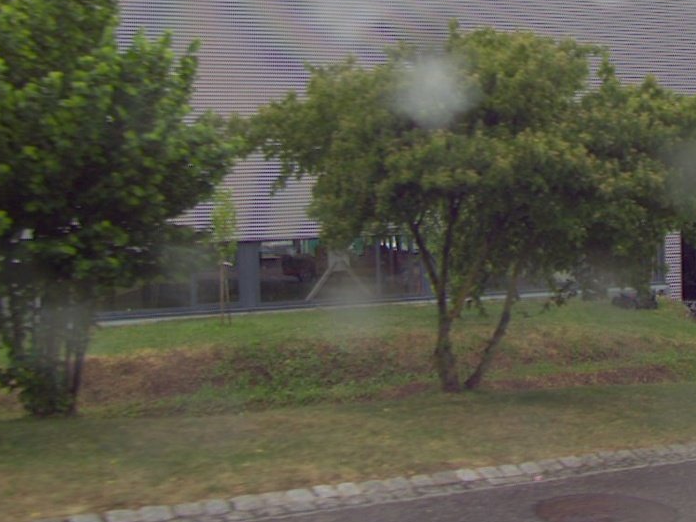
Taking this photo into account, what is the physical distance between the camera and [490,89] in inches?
315

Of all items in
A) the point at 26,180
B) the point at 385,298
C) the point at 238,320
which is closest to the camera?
the point at 26,180

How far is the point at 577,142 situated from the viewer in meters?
7.56

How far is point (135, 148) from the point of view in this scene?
25.5 ft

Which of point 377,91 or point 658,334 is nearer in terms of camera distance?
point 377,91

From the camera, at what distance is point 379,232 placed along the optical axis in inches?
345

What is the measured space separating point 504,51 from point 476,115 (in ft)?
1.83

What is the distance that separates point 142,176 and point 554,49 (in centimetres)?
342

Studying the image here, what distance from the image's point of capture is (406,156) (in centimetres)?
780

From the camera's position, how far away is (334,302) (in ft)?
63.0

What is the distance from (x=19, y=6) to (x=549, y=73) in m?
4.31

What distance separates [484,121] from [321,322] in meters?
8.40

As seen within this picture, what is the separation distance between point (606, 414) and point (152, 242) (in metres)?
4.40

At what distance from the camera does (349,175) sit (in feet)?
28.3

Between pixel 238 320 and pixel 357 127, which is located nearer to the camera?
pixel 357 127

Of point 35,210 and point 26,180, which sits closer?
point 26,180

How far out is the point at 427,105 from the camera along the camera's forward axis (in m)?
7.93

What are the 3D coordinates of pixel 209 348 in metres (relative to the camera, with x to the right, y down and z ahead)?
(-2.04, 1.26, 15.12)

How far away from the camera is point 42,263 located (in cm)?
840

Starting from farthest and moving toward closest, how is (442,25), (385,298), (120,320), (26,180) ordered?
(385,298)
(120,320)
(442,25)
(26,180)

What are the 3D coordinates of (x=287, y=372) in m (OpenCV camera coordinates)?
(-0.87, 1.59, 14.85)

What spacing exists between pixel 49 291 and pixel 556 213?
424cm

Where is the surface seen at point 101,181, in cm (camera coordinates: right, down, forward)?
(-191, -60, 802)
